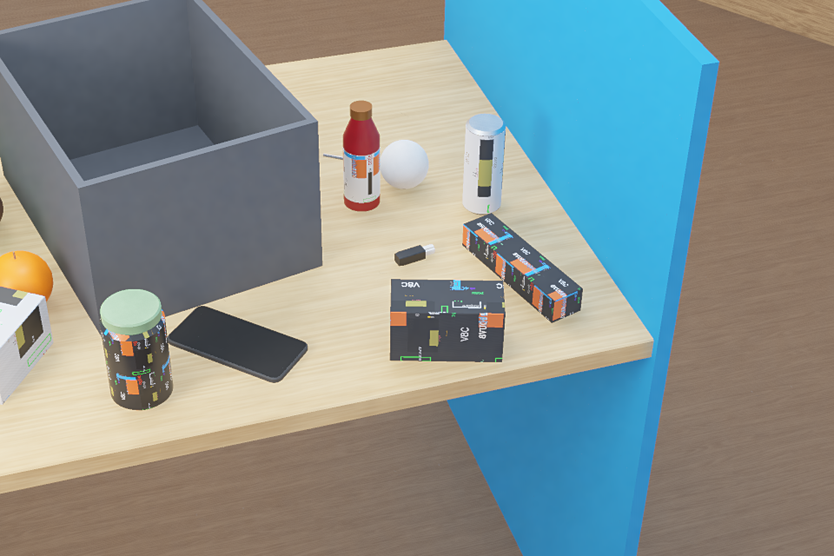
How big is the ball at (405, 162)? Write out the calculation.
Physical size: about 6.7 cm
Edge pixels: (386, 181), (421, 147)
Size in the image = sqrt((421 - 386)^2 + (181 - 147)^2) = 49 px
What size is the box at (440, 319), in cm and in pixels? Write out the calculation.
Physical size: about 13.3 cm
Edge pixels: (390, 319), (503, 321)
Size in the image = sqrt((503 - 390)^2 + (321 - 319)^2) = 113 px
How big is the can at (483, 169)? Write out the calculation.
Physical size: about 13.9 cm
Edge pixels: (481, 214), (486, 114)
Size in the image = sqrt((486 - 481)^2 + (214 - 114)^2) = 100 px
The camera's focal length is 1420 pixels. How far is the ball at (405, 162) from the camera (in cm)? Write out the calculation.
Depth = focal length * physical size / size in the image = 1420 * 6.7 / 49 = 194.2 cm
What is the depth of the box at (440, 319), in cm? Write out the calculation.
Depth = focal length * physical size / size in the image = 1420 * 13.3 / 113 = 167.1 cm
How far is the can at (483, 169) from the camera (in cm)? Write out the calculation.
Depth = focal length * physical size / size in the image = 1420 * 13.9 / 100 = 197.4 cm
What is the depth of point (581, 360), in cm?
172.3
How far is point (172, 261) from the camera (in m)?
1.72
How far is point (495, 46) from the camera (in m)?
2.10
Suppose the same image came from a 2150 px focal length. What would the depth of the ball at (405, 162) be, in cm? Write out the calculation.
Depth = focal length * physical size / size in the image = 2150 * 6.7 / 49 = 294.0 cm
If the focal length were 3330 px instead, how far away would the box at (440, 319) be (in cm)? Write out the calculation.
Depth = focal length * physical size / size in the image = 3330 * 13.3 / 113 = 391.9 cm
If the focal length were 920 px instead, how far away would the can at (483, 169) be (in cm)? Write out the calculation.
Depth = focal length * physical size / size in the image = 920 * 13.9 / 100 = 127.9 cm
